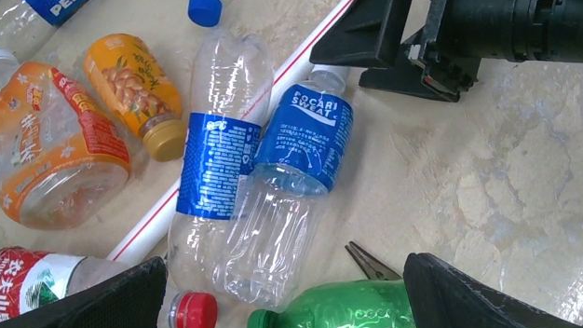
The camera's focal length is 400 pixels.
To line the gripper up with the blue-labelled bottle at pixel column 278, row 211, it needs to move 0.7in to the left.
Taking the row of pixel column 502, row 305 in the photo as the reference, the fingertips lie above it.
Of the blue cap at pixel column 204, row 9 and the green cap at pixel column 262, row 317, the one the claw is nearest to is the green cap.
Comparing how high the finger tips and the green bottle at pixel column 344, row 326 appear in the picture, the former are higher.
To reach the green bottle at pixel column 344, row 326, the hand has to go right.
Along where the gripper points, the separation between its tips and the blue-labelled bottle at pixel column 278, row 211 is 4.4in.
